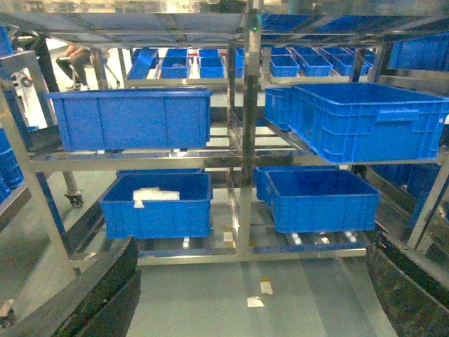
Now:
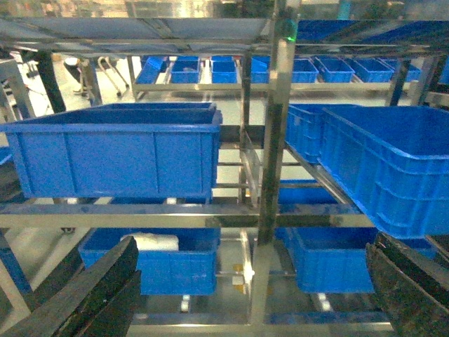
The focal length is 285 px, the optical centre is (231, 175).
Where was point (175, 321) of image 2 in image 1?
[179, 254]
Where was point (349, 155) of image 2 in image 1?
[307, 115]
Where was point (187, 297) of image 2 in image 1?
[187, 239]
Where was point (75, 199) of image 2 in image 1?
[103, 151]
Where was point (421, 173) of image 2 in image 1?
[346, 115]
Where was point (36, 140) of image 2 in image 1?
[75, 105]
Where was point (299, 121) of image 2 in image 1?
[275, 99]
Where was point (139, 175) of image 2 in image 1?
[152, 130]
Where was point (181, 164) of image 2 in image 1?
[183, 122]
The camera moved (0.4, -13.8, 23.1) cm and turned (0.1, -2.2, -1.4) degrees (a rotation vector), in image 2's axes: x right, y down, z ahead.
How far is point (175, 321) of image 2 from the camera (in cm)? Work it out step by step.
Same point in image 1: (179, 254)
Lens distortion: small
Corrected for the turn = (179, 254) rotated by (-0.1, 2.2, 1.4) degrees = (188, 253)
Parallax in y = 253 − 321 = -68 px
Pixels from centre = 253 − 175 = 78 px
Depth = (focal length × move down − pixels from centre × move ahead) ÷ parallax = (285 × (-13.8) − 78 × 23.1) ÷ (-68) = (-3933 − 1801.8) ÷ (-68) = -5734.8 ÷ (-68) = 84.3 cm
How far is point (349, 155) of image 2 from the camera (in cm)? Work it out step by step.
Same point in image 1: (307, 115)
Lens distortion: small
Corrected for the turn = (307, 115) rotated by (-0.1, 2.2, 1.4) degrees = (320, 117)
Parallax in y = 117 − 155 = -38 px
Pixels from centre = 117 − 175 = -58 px
Depth = (focal length × move down − pixels from centre × move ahead) ÷ parallax = (285 × (-13.8) − (-58) × 23.1) ÷ (-38) = (-3933 − (-1339.8)) ÷ (-38) = -2593.2 ÷ (-38) = 68.2 cm
